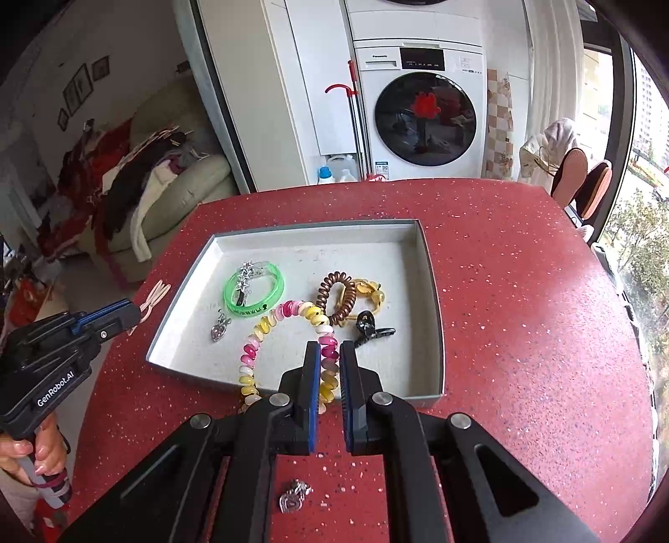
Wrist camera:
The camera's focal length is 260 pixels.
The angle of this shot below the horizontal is 45 deg.
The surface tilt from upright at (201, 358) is 88 deg.
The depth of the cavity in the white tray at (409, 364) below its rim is 3 centimetres.
